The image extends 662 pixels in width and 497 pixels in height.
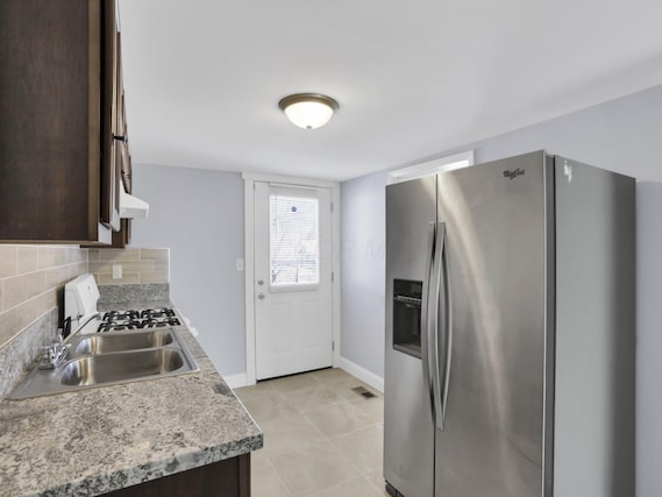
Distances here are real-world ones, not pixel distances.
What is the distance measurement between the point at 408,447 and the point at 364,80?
1.87m

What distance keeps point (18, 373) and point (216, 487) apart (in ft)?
2.61

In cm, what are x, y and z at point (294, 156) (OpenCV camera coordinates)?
(-30, -77, 318)

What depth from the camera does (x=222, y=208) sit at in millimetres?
3788

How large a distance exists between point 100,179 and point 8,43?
262 millimetres

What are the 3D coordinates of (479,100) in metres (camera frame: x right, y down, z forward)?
(0.78, -0.77, 1.93)

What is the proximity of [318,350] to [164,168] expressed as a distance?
8.16 ft

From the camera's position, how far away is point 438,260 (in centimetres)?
175

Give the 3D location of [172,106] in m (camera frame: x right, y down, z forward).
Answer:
(-0.86, -0.77, 2.08)

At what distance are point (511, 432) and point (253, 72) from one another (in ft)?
6.08

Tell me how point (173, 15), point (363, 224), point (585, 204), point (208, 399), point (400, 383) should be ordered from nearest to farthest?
point (208, 399) < point (173, 15) < point (585, 204) < point (400, 383) < point (363, 224)

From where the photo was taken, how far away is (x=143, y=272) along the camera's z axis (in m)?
2.98

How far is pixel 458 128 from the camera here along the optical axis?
239cm

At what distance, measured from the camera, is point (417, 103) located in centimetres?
198

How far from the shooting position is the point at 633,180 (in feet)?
5.91

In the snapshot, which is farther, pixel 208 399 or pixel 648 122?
pixel 648 122

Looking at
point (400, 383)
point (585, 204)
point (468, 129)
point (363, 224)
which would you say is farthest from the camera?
point (363, 224)

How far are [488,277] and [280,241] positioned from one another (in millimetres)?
2778

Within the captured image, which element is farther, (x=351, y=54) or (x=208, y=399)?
(x=351, y=54)

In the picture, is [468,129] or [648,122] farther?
[468,129]

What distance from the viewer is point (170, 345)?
63.7 inches

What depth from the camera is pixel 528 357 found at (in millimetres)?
1415

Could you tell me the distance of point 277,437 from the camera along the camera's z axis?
2.80 m
